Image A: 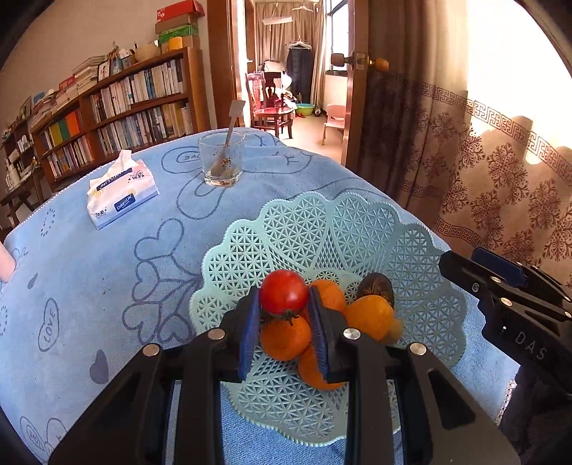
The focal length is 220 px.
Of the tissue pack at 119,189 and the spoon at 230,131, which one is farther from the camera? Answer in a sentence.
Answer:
Of the spoon at 230,131 and the tissue pack at 119,189, the one sitting further away is the spoon.
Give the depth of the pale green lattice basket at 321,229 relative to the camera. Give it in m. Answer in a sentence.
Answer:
The distance between the lens and the pale green lattice basket at 321,229 is 0.222 meters.
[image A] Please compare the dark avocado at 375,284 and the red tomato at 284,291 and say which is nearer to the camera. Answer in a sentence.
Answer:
For the dark avocado at 375,284 versus the red tomato at 284,291, closer to the camera is the red tomato.
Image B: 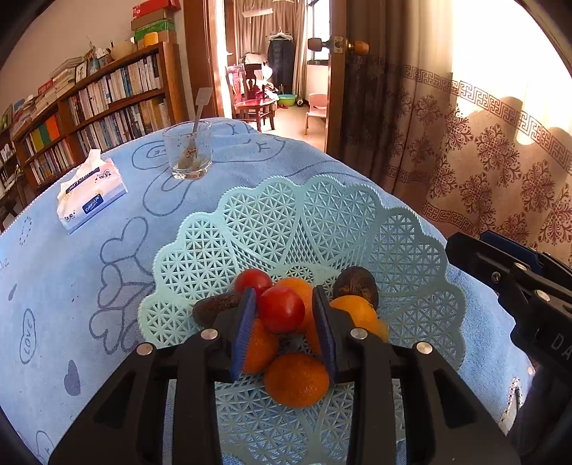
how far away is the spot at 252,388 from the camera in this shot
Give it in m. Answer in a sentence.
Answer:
The distance from the camera to the spot at 252,388 is 0.120 meters.
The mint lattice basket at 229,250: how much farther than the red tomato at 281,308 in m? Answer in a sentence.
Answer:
The additional distance from the camera to the mint lattice basket at 229,250, beyond the red tomato at 281,308, is 0.068 meters.
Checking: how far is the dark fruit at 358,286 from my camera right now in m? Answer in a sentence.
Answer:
From the look of it, the dark fruit at 358,286 is 0.146 meters from the camera.
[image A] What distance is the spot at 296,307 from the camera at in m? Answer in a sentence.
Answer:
In camera coordinates, the spot at 296,307 has a depth of 0.109 meters.
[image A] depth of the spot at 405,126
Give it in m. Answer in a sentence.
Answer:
The photo places the spot at 405,126 at a depth of 0.766 meters.
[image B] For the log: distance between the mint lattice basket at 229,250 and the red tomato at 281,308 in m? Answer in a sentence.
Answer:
The 3D distance between the mint lattice basket at 229,250 and the red tomato at 281,308 comes to 0.085 meters.
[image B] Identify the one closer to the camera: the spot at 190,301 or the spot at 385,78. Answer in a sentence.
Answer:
Comparing the spot at 190,301 with the spot at 385,78, the nearer to the camera is the spot at 190,301.
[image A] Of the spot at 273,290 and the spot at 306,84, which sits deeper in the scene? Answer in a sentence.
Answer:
Of the spot at 273,290 and the spot at 306,84, the one farther from the camera is the spot at 306,84.
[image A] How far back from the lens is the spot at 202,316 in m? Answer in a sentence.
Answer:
The spot at 202,316 is at a depth of 0.142 meters.
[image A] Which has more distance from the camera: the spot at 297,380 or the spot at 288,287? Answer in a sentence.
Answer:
Of the spot at 288,287 and the spot at 297,380, the more distant from the viewpoint is the spot at 297,380.
